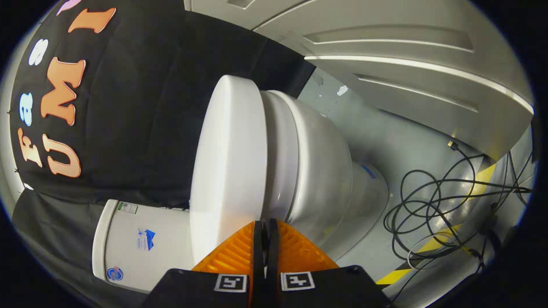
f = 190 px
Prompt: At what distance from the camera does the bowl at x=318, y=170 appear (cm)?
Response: 16.0 centimetres

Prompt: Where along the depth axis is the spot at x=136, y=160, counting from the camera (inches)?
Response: 38.3 inches

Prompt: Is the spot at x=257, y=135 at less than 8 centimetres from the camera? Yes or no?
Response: No

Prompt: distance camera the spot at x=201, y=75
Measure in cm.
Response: 86.3 centimetres

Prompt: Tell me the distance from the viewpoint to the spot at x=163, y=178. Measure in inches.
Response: 45.2 inches

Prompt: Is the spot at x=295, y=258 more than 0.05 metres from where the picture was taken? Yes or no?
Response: Yes

